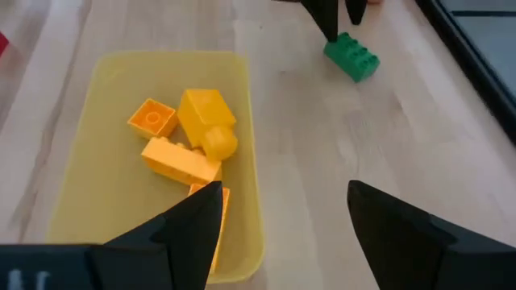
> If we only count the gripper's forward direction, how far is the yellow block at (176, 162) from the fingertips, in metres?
0.092 m or so.
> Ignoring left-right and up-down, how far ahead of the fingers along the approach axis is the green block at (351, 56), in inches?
Still 8.8 in.
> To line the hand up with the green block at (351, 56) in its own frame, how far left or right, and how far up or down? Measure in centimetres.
Shift 9.8 cm right and 4.8 cm up.
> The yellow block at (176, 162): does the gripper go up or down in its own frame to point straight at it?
It's down.
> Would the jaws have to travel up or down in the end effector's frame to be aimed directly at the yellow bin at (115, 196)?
It's down.
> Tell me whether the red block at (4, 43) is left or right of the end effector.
Left!
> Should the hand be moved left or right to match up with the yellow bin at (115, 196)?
From what I can see, left.
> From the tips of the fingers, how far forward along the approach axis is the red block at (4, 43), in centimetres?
Looks like 21.4 cm.
